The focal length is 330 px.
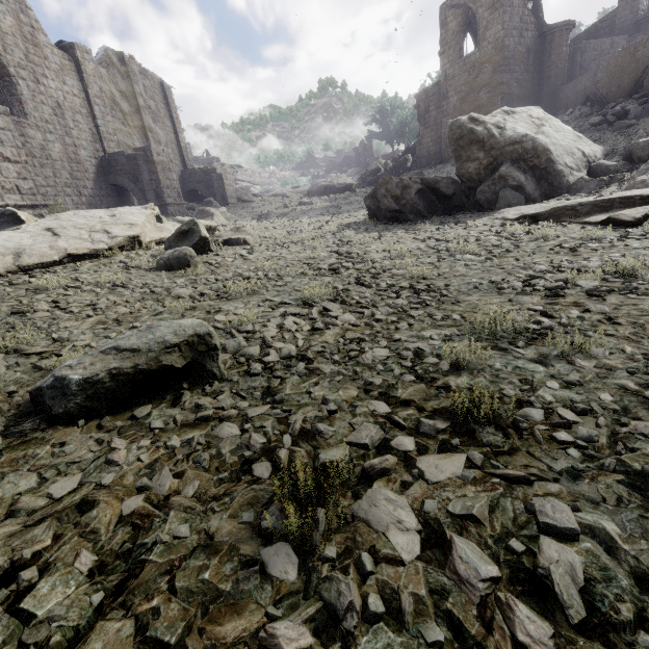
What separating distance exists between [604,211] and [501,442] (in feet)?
28.3

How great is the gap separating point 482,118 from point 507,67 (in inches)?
679

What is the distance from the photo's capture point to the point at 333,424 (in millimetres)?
1940

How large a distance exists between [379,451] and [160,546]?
1.03m

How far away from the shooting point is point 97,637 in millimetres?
1046

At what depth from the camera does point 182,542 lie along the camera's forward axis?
4.34ft

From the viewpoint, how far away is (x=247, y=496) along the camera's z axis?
1.51 metres

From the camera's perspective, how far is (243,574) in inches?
47.0

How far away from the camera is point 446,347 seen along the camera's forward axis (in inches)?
96.8

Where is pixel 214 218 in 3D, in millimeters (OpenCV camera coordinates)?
(-5206, -5014, 15781)

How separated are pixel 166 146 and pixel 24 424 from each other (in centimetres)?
2987

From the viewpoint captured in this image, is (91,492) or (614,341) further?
(614,341)

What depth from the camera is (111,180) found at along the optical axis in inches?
753

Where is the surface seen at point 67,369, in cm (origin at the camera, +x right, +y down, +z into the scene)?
(-166, 29, 215)

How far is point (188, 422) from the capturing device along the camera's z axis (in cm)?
206

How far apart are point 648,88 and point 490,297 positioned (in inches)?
845

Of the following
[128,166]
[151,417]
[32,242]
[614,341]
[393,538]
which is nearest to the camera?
[393,538]

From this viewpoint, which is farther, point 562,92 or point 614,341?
point 562,92

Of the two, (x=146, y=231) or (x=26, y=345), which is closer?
(x=26, y=345)

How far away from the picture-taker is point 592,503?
1.33 m

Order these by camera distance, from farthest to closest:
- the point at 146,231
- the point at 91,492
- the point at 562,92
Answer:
1. the point at 562,92
2. the point at 146,231
3. the point at 91,492

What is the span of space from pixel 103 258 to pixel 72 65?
17.8 meters

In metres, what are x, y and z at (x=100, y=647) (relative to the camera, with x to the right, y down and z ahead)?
(-0.69, 0.99, 1.02)
